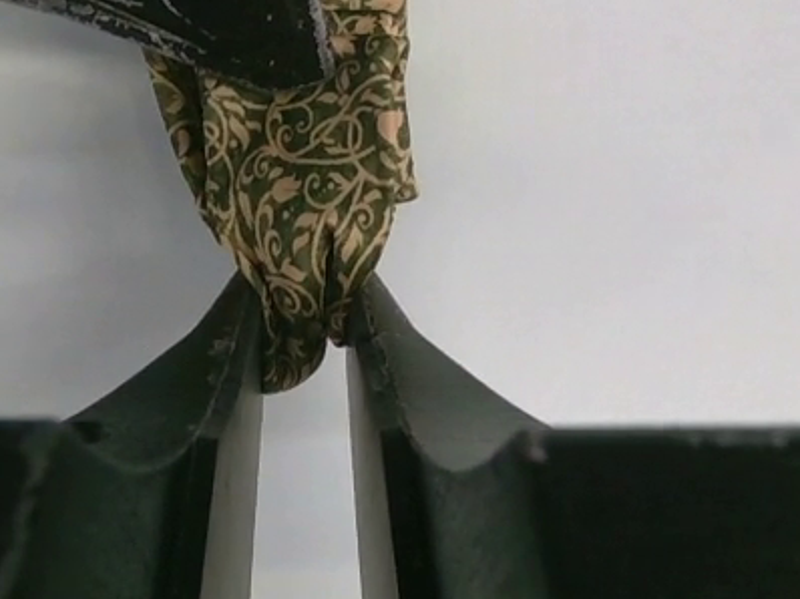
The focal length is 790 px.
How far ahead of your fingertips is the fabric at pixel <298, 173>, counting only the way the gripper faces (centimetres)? 0.8 centimetres.
